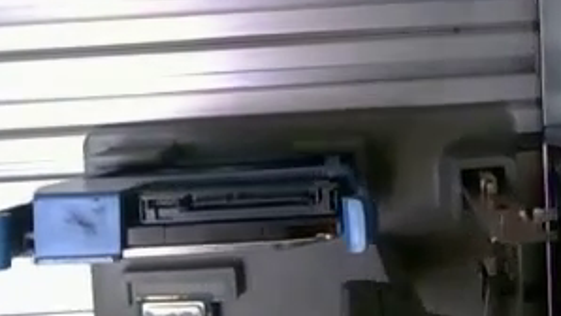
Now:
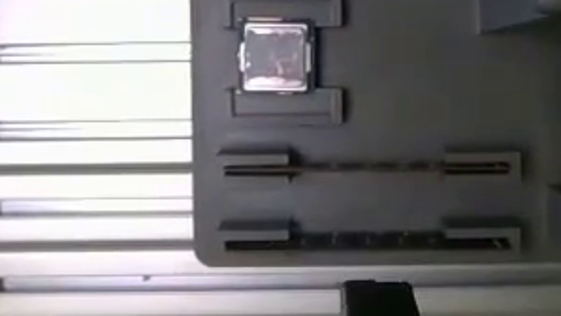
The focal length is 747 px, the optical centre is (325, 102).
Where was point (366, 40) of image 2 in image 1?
[264, 306]
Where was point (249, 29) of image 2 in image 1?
[147, 309]
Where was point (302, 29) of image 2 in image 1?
[198, 307]
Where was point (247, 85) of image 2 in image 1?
out of view
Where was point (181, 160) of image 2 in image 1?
out of view
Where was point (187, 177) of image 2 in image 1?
out of view
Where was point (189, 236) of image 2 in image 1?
out of view
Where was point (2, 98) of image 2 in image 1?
out of view
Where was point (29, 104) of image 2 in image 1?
out of view
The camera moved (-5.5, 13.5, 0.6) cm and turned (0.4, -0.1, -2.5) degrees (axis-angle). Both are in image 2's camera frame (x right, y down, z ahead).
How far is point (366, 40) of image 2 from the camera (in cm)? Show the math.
Same point in image 1: (264, 306)
Lens distortion: small
With the camera's turn undone = (264, 306) rotated by (-0.4, 0.1, 2.5) degrees = (256, 309)
Disparity in y = 309 - 40 = 269 px
Pixels from centre = 309 - 102 = 207 px
Depth = (focal length · move down - pixels from centre · move ahead) / disparity = (747 · 13.5 - 207 · 0.6) / 269 = (10084.5 - 124.2) / 269 = 9960.3 / 269 = 37.0 cm
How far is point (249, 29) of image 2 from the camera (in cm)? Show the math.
Same point in image 1: (147, 309)
Lens distortion: small
With the camera's turn undone = (147, 309) rotated by (-0.4, 0.1, 2.5) degrees = (139, 307)
Disparity in y = 307 - 29 = 278 px
Pixels from centre = 307 - 102 = 205 px
Depth = (focal length · move down - pixels from centre · move ahead) / disparity = (747 · 13.5 - 205 · 0.6) / 278 = (10084.5 - 123) / 278 = 9961.5 / 278 = 35.8 cm
